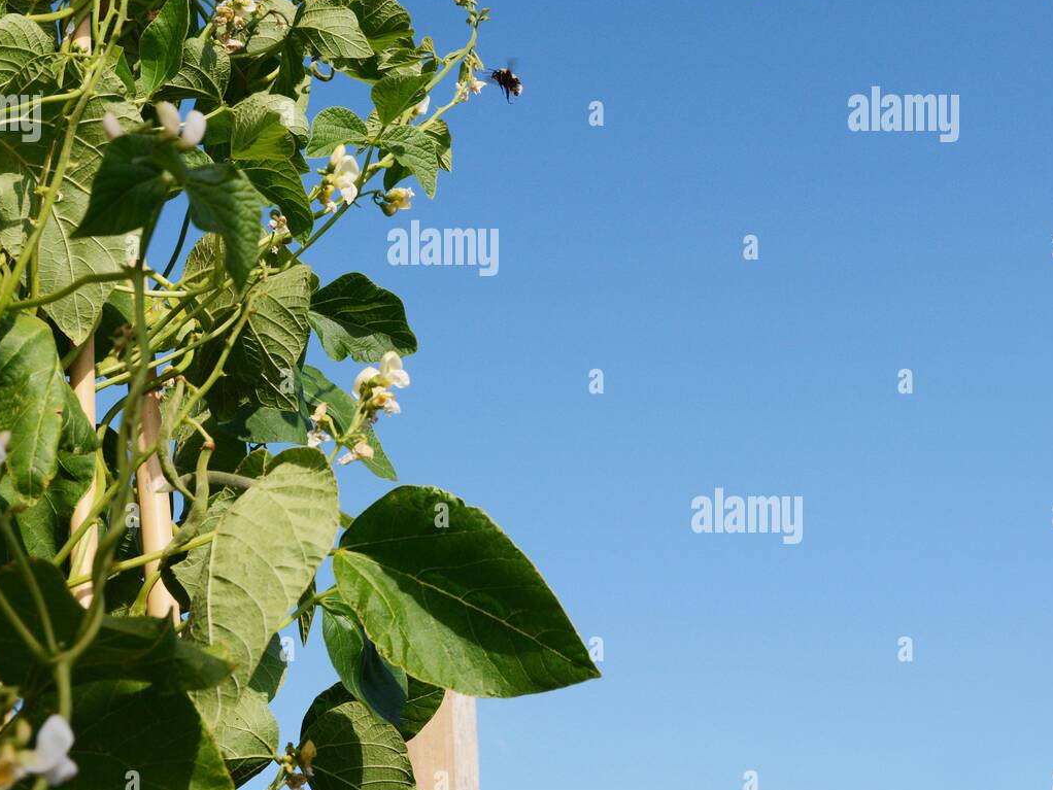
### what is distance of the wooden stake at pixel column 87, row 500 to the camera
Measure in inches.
About 33.6 in.

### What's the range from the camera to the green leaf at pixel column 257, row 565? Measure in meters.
About 0.785 m.

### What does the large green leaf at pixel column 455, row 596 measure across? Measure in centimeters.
About 7.2 cm.

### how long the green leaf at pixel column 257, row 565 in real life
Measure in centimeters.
About 12.0 cm.

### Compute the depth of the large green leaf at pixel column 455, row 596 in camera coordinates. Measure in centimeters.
About 81.7 cm.

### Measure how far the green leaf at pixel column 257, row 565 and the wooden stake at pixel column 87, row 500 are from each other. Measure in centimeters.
About 11.0 cm.

